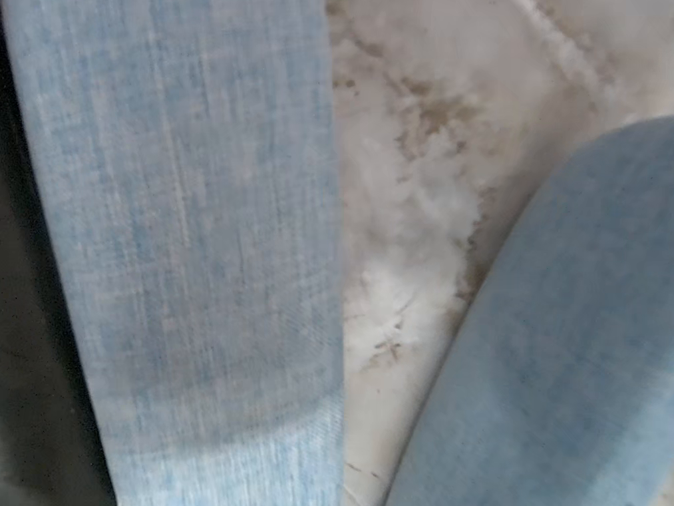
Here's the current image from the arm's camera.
Operator: From where this photo was taken, how far away is the point at column 4, row 488?
Robot: approx. 0.075m
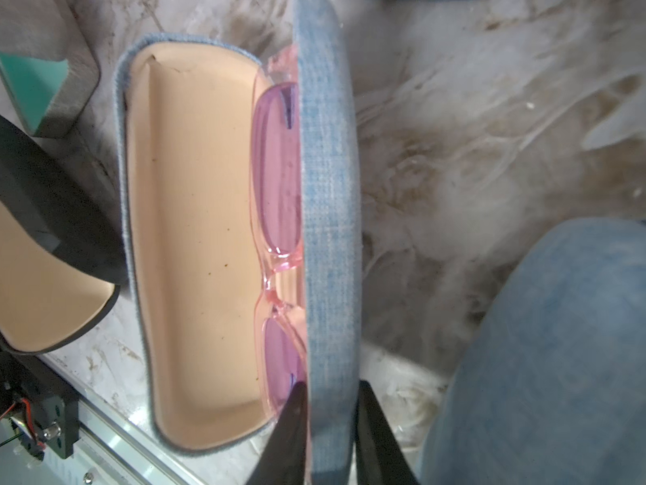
Operator: From where this photo was taken, how far away is the point at column 525, row 69?
Robot: approx. 0.087m
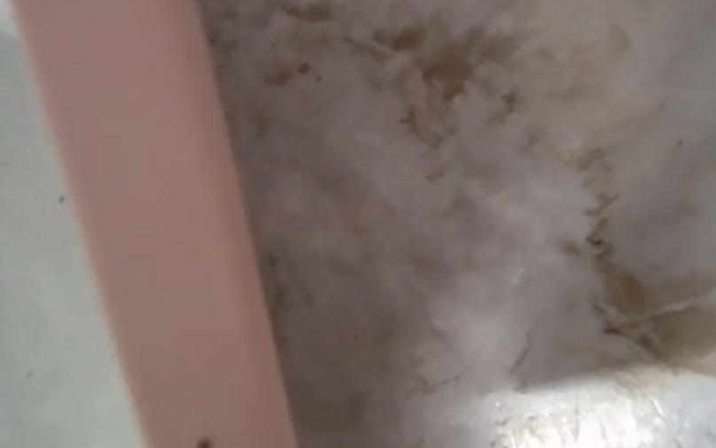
Operator: From where this photo was taken, how far away is the point at column 628, row 367?
Robot: approx. 0.102m
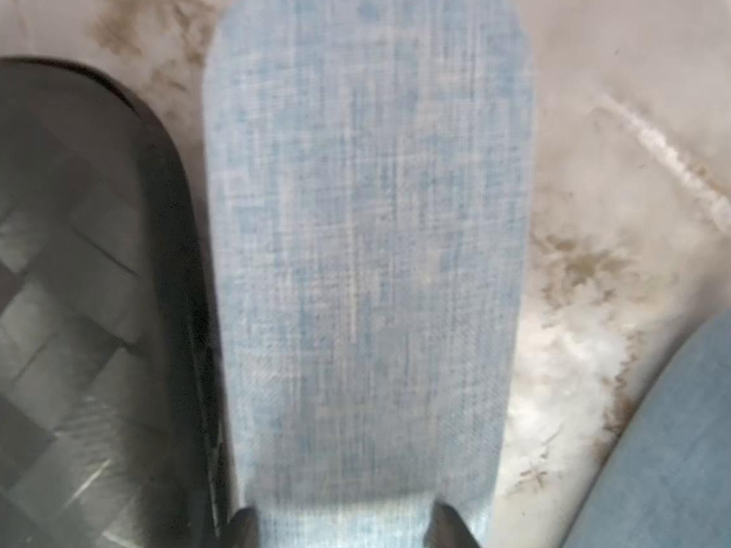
Operator: From where this photo was taken, how far away is the point at column 106, row 0?
Robot: approx. 0.094m
